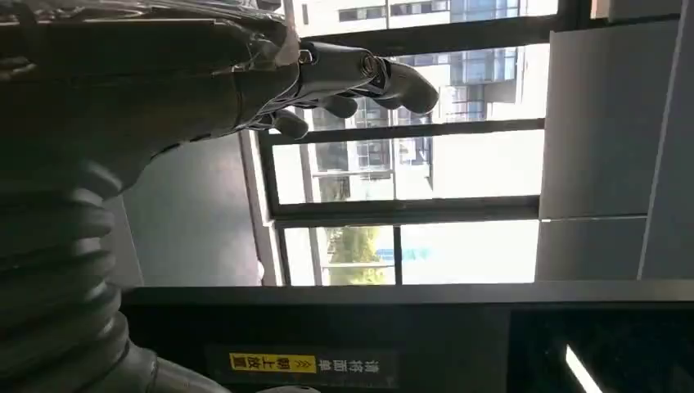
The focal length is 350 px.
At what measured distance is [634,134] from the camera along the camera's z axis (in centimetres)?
185.1

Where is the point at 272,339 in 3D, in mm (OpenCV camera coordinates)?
(-80, 144, 357)

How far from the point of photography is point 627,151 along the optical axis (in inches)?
74.16

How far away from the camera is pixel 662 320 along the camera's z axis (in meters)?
0.297

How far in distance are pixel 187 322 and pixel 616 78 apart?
88.41 inches

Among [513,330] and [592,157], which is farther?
[592,157]

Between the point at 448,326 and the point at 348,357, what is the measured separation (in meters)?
0.105

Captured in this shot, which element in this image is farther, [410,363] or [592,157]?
[592,157]

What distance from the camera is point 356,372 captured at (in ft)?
1.153

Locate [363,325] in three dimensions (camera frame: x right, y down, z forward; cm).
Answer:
(1.2, 12.3, 33.7)

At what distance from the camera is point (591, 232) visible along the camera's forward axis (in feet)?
6.699

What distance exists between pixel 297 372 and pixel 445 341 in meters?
0.156

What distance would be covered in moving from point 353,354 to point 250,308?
0.114 m

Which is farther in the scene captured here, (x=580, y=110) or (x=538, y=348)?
(x=580, y=110)

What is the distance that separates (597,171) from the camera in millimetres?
1949

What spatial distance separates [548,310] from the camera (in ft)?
1.008

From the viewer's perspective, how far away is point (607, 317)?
0.301 metres

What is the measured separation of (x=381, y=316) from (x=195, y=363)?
0.709ft

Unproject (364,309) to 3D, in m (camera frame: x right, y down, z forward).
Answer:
(0.012, 0.106, 0.333)

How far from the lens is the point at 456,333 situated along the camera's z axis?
0.325m

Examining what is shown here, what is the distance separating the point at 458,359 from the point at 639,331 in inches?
6.14
